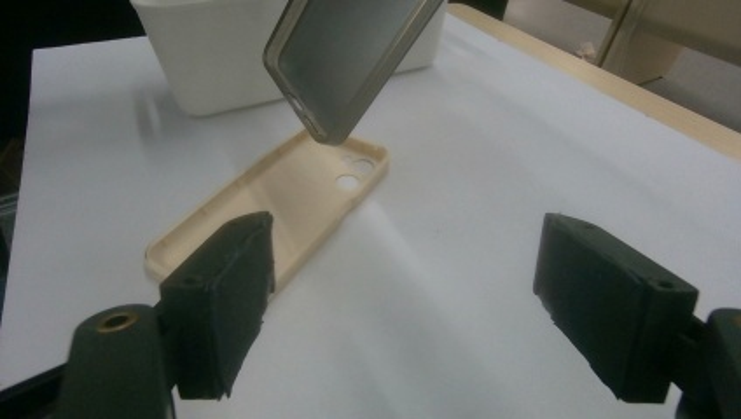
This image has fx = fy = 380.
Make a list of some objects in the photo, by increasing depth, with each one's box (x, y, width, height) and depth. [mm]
1. beige phone case: [145, 131, 243, 161], 274 mm
2. white plastic bin: [131, 0, 315, 115], 295 mm

